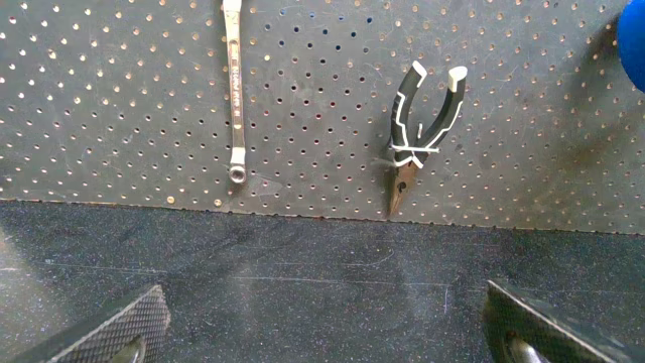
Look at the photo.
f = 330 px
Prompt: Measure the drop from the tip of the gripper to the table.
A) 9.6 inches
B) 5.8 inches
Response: B

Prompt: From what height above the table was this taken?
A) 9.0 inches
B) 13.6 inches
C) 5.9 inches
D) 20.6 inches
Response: A

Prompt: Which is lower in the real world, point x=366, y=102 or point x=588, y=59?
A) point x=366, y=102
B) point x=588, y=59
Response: A

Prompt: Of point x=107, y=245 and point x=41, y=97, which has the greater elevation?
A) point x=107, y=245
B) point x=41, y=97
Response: B

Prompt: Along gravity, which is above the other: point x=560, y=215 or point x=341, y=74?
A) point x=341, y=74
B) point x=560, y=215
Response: A

